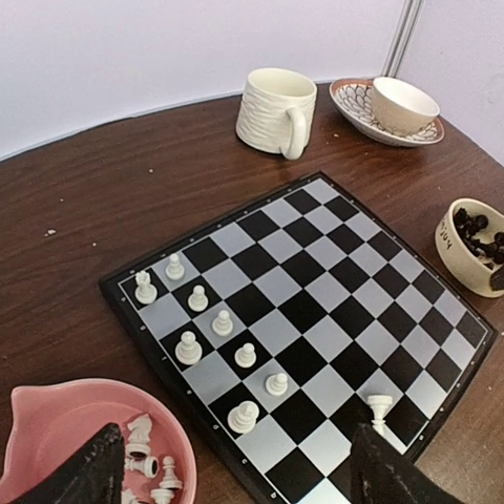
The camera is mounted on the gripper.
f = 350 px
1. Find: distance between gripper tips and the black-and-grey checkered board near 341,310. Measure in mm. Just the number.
221
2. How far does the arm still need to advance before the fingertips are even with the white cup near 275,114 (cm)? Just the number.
37
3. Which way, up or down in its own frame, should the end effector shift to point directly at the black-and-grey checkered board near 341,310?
down
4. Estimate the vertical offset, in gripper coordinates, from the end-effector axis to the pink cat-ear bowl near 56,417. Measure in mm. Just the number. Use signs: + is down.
104
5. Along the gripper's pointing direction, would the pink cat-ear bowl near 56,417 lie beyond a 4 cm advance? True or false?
true
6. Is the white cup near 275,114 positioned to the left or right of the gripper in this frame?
right
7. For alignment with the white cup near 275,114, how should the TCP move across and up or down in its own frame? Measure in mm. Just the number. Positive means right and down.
43, -84
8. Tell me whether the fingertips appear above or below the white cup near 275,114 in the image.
below
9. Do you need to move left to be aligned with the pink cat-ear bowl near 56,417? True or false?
true
